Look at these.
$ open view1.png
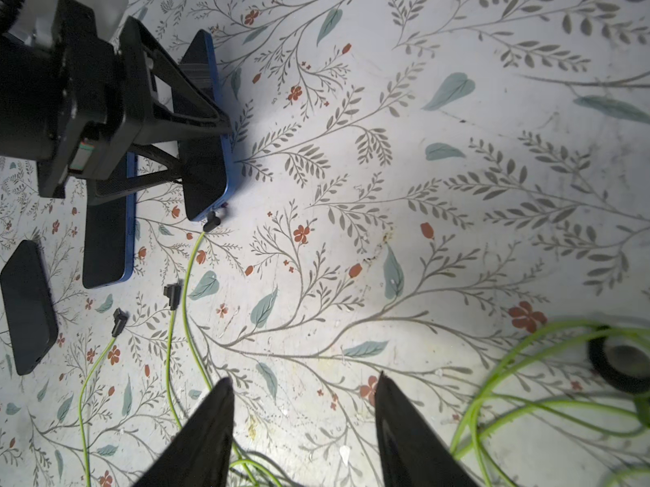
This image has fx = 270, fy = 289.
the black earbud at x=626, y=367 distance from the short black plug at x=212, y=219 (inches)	10.0
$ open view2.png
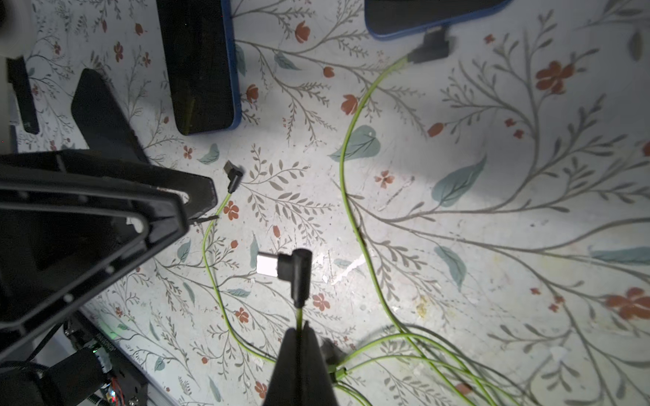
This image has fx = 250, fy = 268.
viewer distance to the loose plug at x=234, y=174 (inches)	7.8
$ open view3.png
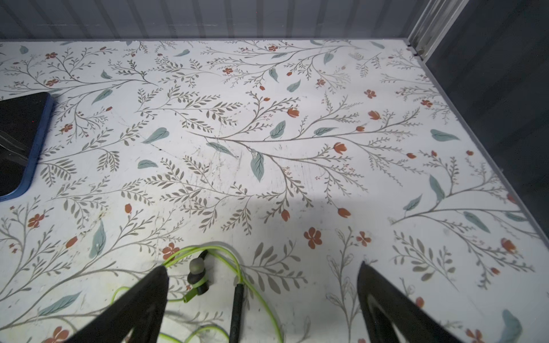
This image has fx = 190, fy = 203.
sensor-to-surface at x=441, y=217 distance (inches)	7.3
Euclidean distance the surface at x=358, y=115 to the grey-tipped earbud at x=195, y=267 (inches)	9.6
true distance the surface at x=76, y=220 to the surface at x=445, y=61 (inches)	22.1
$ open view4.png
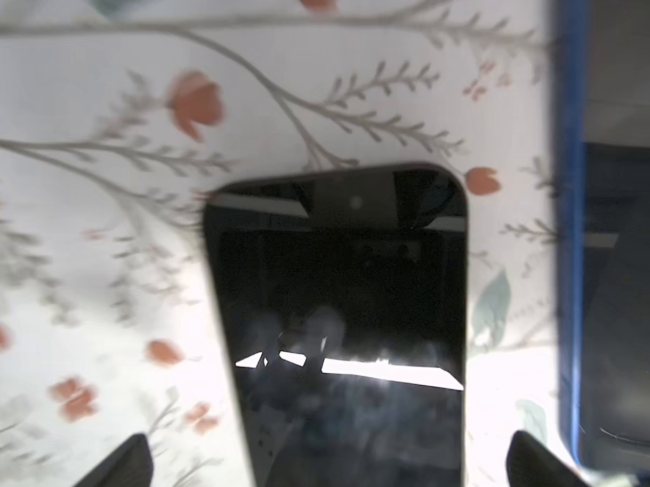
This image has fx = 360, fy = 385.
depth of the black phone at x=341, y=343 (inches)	4.4
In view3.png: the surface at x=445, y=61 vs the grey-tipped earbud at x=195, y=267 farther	surface at x=445, y=61
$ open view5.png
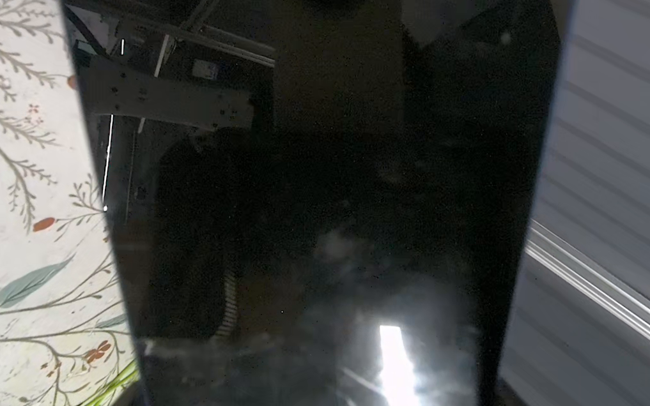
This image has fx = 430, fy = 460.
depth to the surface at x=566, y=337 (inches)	26.1
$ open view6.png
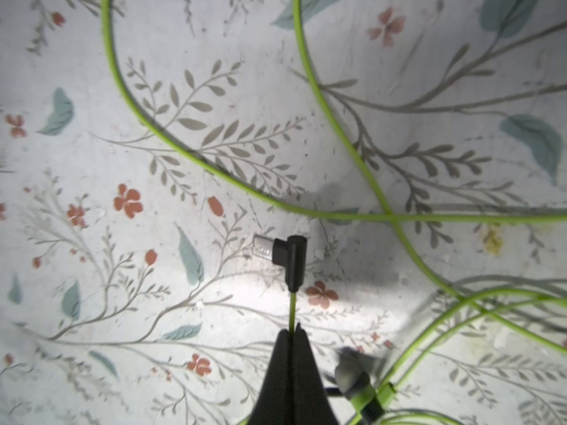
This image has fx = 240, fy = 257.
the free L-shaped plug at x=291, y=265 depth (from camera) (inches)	3.3
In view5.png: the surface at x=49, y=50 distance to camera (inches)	5.2
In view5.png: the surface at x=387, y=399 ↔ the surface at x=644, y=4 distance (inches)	15.2
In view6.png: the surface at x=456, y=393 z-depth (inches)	4.3
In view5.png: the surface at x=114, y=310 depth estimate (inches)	9.9
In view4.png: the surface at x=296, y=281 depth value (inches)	4.3
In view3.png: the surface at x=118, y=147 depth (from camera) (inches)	8.9
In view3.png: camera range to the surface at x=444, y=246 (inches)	6.8
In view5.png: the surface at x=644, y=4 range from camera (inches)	13.0
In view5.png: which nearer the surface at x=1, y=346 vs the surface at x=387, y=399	surface at x=387, y=399
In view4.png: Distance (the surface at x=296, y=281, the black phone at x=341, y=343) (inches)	0.9
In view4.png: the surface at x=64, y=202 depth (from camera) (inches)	4.2
